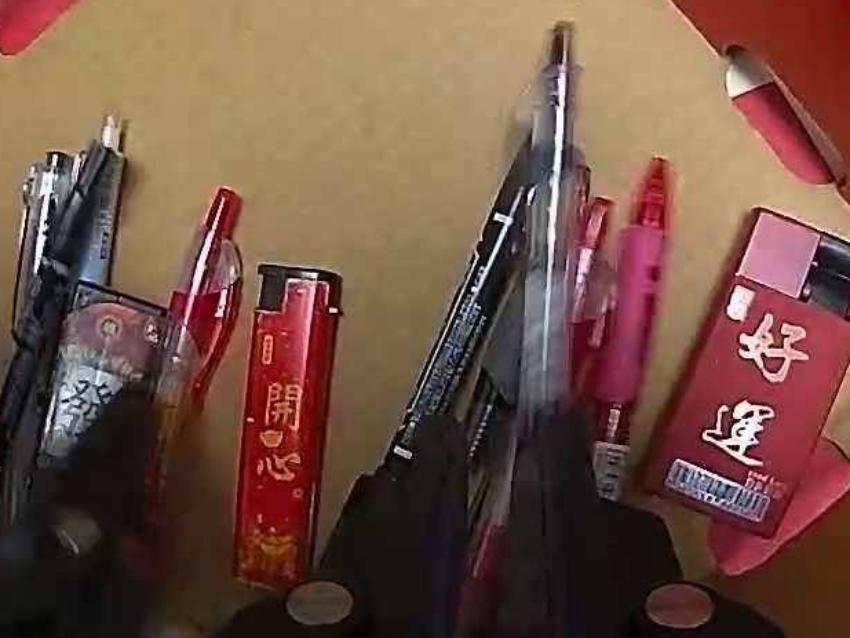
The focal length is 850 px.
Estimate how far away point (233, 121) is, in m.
0.211
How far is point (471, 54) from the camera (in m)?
0.207
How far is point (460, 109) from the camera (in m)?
0.205
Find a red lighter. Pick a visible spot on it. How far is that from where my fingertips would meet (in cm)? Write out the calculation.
Where the fingertips would meet: at (514, 454), depth ≈ 12.9 cm
Red lighter: at (769, 364), depth ≈ 17.9 cm
Forward = object depth − fingertip depth = 17.9 − 12.9 = 5.0 cm
Right of the fingertips ≈ 5.6 cm
Down from the fingertips ≈ -0.5 cm
Total distance = √(forward² + right² + down²) = √(5.0² + 5.6² + (-0.5)²) = 7.5 cm
